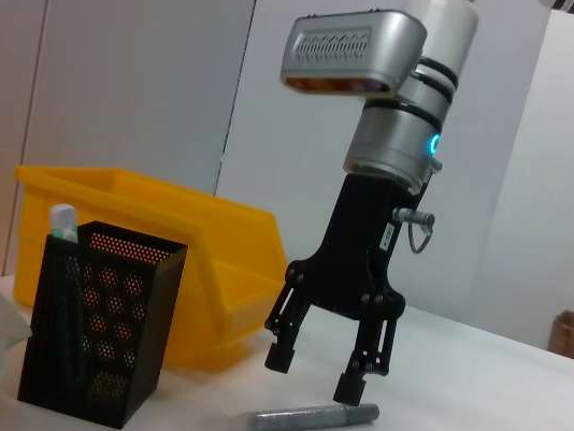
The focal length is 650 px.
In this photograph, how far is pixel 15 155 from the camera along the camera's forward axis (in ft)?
2.049

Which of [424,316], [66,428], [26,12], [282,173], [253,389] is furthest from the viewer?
[282,173]

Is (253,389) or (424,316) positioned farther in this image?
(424,316)

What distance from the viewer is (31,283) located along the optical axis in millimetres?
574

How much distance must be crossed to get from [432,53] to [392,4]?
53.0 centimetres

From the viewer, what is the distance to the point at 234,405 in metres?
0.488

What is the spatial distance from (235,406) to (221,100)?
0.585 metres

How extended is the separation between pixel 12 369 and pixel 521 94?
0.710 metres

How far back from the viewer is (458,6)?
1.447 feet

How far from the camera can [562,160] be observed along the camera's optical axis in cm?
294.5

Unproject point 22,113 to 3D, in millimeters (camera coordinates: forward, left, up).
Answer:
(617, 248, 96)

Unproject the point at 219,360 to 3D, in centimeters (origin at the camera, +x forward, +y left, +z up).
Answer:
(56.4, 5.8, -12.5)

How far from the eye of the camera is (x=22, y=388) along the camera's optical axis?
42.0cm

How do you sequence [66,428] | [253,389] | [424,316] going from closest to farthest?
1. [66,428]
2. [253,389]
3. [424,316]

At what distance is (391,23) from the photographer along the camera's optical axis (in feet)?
1.205

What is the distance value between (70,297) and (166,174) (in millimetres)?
494

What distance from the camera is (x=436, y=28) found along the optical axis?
43.7 centimetres

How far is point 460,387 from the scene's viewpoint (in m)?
0.637

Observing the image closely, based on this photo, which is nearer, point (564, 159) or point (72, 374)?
point (72, 374)

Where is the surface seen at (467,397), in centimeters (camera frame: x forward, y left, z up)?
(61.5, -16.8, -17.0)

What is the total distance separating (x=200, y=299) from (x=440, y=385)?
26.4cm

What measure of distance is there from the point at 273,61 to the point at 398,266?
1.169ft

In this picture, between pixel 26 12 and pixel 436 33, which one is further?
pixel 26 12
